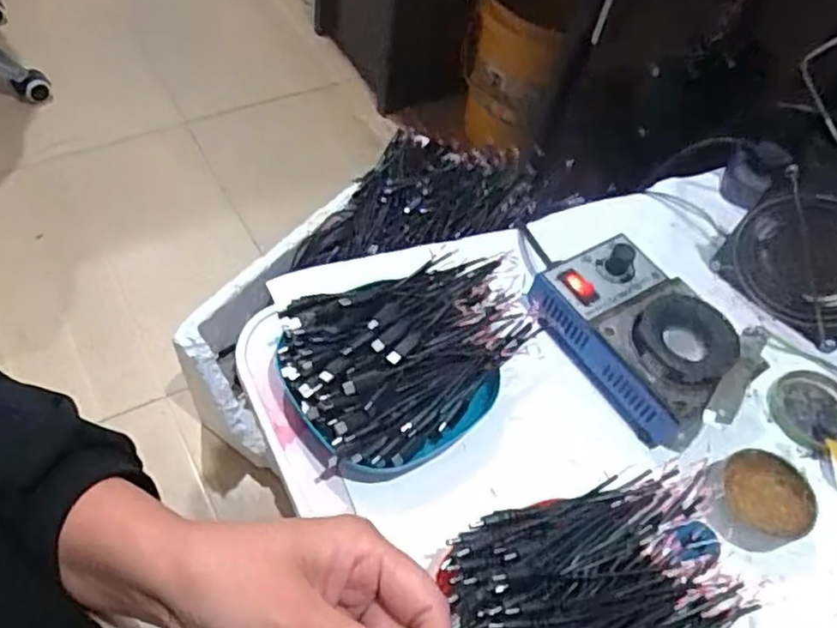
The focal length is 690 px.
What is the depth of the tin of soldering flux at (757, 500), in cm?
46.6
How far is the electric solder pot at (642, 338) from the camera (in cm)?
51.5
